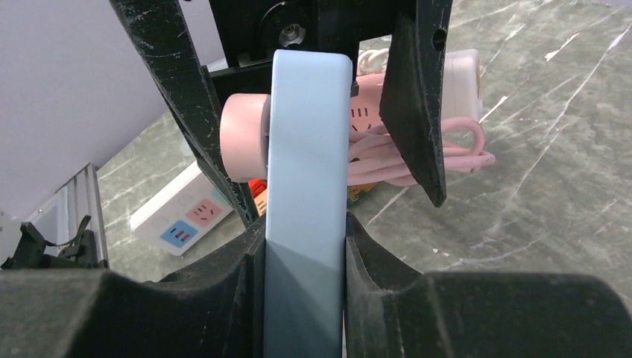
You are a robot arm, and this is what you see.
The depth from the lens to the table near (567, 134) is 31 centimetres.
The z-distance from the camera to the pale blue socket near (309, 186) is 11 centimetres.
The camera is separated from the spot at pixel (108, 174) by 63 centimetres.
